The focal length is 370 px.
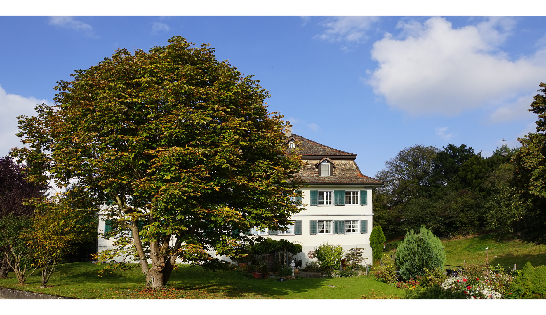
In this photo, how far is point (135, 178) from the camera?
46.4 ft

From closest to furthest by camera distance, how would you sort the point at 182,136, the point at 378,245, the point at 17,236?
the point at 182,136, the point at 17,236, the point at 378,245

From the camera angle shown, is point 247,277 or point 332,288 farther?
point 247,277

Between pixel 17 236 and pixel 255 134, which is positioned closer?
pixel 255 134

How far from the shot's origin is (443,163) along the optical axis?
6038cm

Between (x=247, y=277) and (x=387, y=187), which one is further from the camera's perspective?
(x=387, y=187)

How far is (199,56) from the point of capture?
1481 centimetres

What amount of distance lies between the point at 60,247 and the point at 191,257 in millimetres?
8734

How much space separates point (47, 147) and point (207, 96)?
6814 millimetres

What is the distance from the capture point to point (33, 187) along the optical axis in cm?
2805

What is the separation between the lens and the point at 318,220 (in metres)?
30.7

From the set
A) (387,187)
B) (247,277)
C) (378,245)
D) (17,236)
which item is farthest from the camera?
(387,187)

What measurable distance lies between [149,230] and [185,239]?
5.30ft

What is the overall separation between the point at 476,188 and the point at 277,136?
154 ft

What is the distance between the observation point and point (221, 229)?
48.2 feet

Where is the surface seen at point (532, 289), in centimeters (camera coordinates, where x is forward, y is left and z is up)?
(1220, -847, -431)

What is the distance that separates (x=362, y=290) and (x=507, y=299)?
881 cm

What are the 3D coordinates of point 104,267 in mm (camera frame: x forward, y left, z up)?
(15023, 6765, -4418)

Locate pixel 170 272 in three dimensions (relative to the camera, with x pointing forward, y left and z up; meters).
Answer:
(15.52, 4.25, -4.77)

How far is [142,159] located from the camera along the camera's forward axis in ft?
43.5

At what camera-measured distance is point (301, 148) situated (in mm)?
16312

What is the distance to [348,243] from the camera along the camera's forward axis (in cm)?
3061

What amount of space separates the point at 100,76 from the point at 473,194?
157ft
